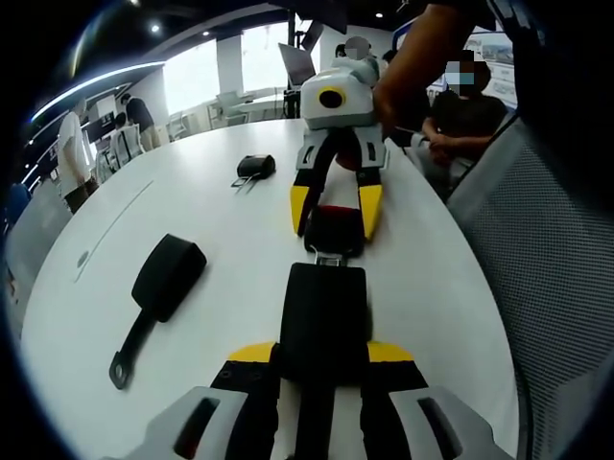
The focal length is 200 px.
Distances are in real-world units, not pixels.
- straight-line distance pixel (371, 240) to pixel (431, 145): 896 mm.
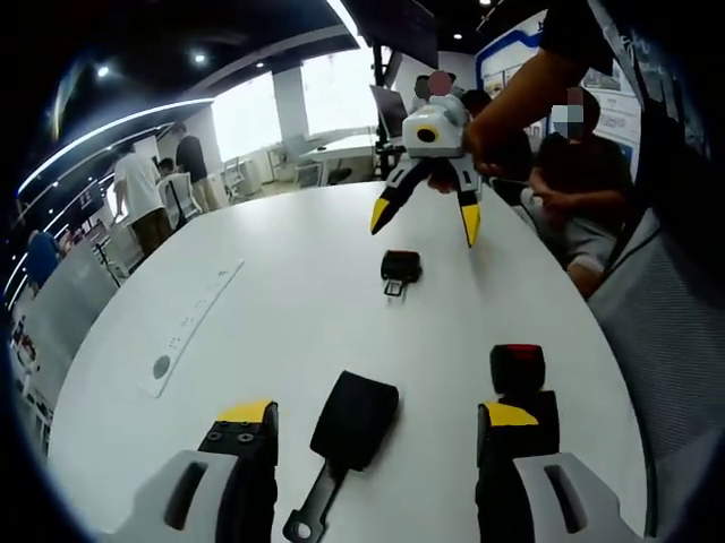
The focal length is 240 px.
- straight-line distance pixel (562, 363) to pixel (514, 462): 206 mm.
